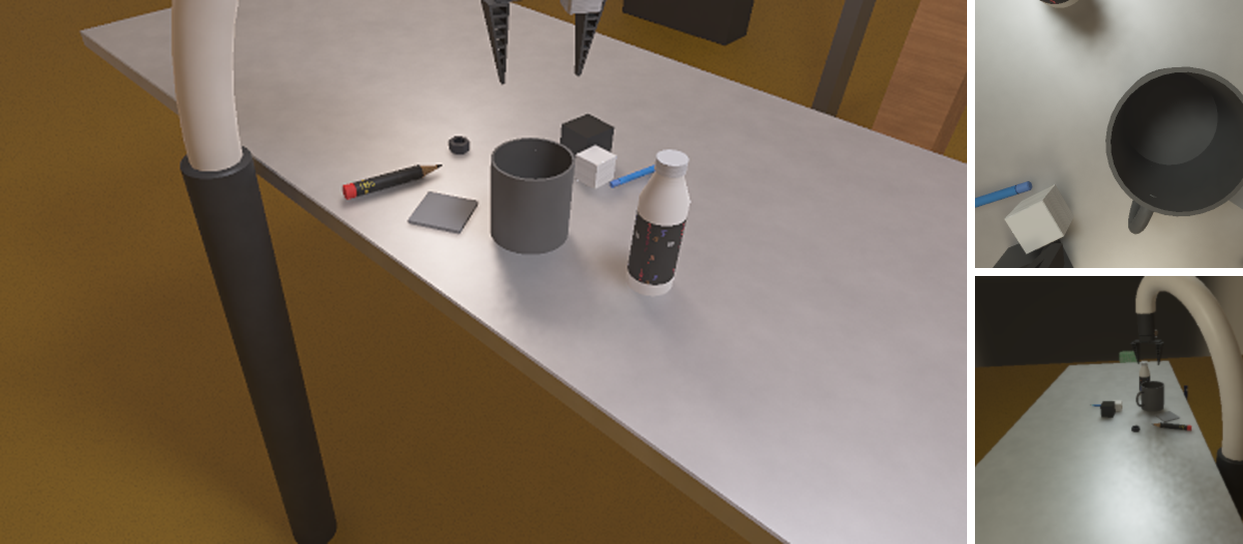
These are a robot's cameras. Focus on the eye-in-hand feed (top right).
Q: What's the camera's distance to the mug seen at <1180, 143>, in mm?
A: 269 millimetres
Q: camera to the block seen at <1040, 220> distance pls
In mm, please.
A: 265 millimetres
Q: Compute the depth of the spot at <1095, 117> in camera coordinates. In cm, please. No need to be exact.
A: 28 centimetres
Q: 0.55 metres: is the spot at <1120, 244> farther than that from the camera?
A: no
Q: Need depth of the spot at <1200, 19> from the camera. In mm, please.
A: 248 millimetres
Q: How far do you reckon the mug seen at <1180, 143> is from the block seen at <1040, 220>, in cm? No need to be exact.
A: 14 centimetres
